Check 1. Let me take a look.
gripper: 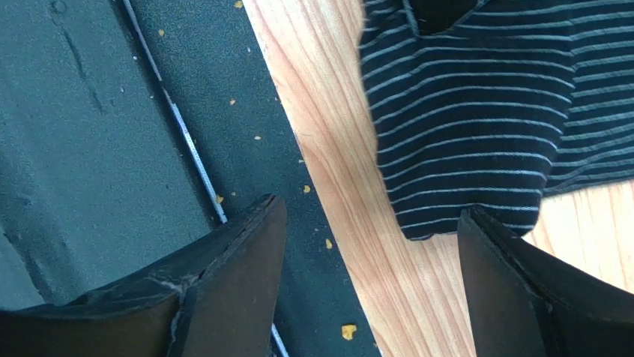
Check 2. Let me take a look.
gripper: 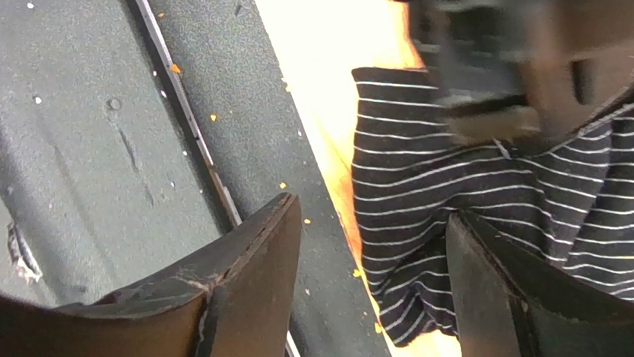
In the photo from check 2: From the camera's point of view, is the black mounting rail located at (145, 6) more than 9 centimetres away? yes
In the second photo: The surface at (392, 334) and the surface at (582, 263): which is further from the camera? the surface at (392, 334)
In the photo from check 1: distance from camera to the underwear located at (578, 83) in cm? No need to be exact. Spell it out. seventeen centimetres
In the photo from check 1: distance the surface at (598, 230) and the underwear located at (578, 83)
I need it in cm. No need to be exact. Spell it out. six centimetres
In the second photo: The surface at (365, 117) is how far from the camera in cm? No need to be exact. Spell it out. fifteen centimetres
